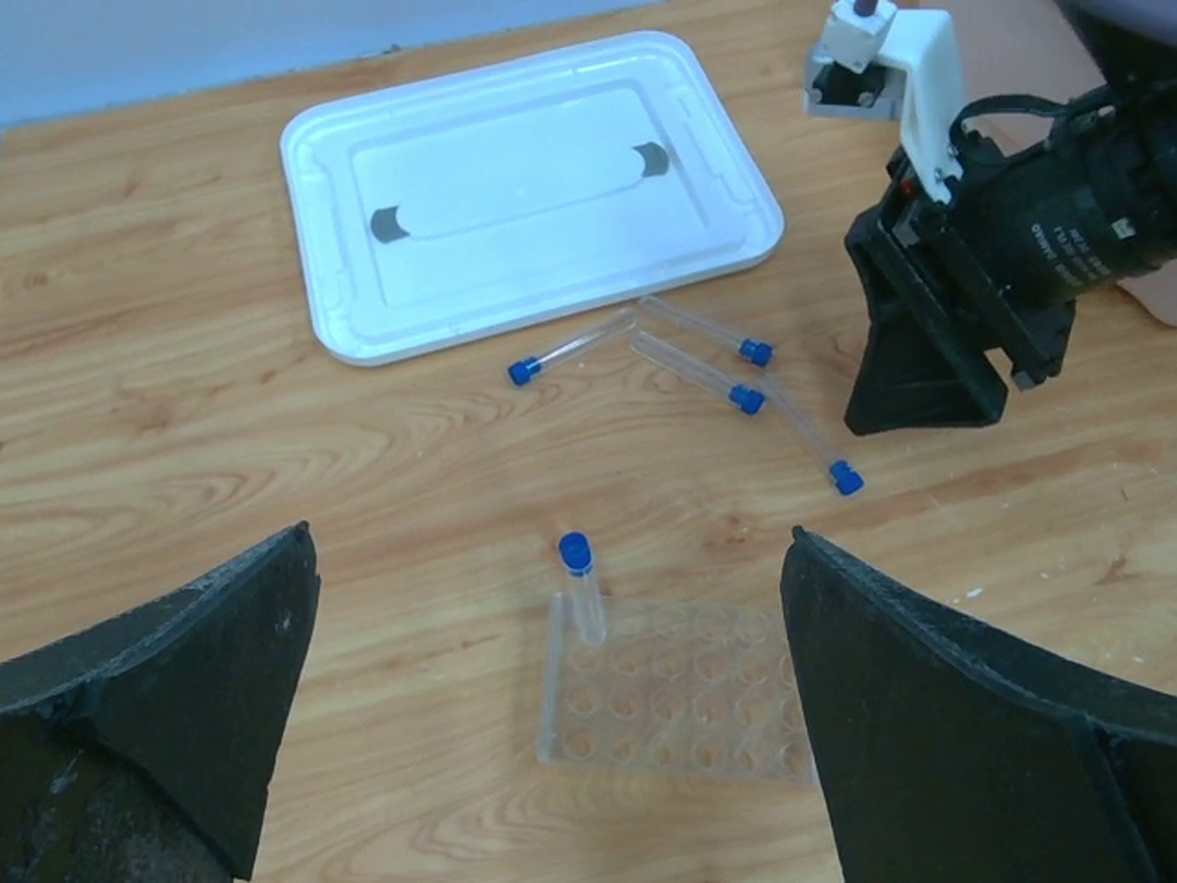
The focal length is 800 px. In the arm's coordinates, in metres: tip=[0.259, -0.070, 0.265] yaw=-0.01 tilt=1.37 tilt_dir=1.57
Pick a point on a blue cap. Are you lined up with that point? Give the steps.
Blue cap: at (850, 482)
Where the gripper would land if lowered vertically: (578, 738)
Offset right in the image ≈ 0.146 m
Offset up in the image ≈ 0.128 m
Image right, in the arm's axes = (cos(yaw), sin(yaw)) = (cos(-0.01), sin(-0.01)) = (1.000, -0.010)
Image up, in the arm's axes = (-sin(yaw), cos(yaw)) = (0.010, 1.000)
Move = offset right × image right + offset up × image up = 0.146 × (1.000, -0.010) + 0.128 × (0.010, 1.000) = (0.147, 0.127) m
Target = tip + move = (0.259, -0.070) + (0.147, 0.127) = (0.406, 0.057) m
Length of the move = √(0.147² + 0.127²) = 0.194 m
Lined up (within 0.02 m)? 0.194 ≥ 0.02, so no
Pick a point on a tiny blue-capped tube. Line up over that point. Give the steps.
Tiny blue-capped tube: at (525, 368)
Where the gripper would land if lowered vertically: (578, 738)
Offset right in the image ≈ -0.029 m
Offset up in the image ≈ 0.200 m
Image right, in the arm's axes = (cos(yaw), sin(yaw)) = (cos(-0.01), sin(-0.01)) = (1.000, -0.010)
Image up, in the arm's axes = (-sin(yaw), cos(yaw)) = (0.010, 1.000)
Move = offset right × image right + offset up × image up = -0.029 × (1.000, -0.010) + 0.200 × (0.010, 1.000) = (-0.027, 0.200) m
Target = tip + move = (0.259, -0.070) + (-0.027, 0.200) = (0.232, 0.130) m
Length of the move = √((-0.027)² + 0.200²) = 0.202 m
Lined up before moving (within 0.02 m)? 0.202 ≥ 0.02, so no
